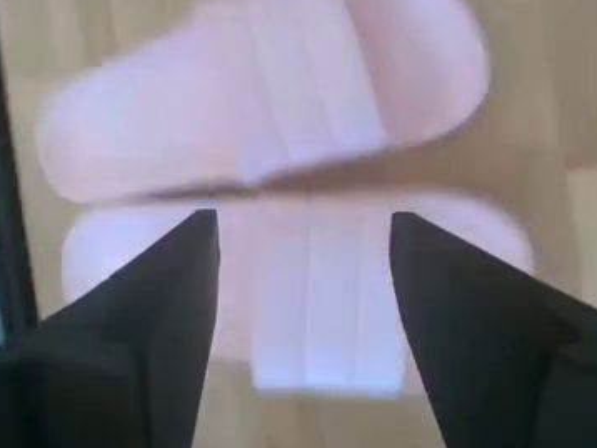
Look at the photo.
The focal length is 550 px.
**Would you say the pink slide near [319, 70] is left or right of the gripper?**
Right

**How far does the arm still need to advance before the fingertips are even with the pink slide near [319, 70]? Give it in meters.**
0.210 m

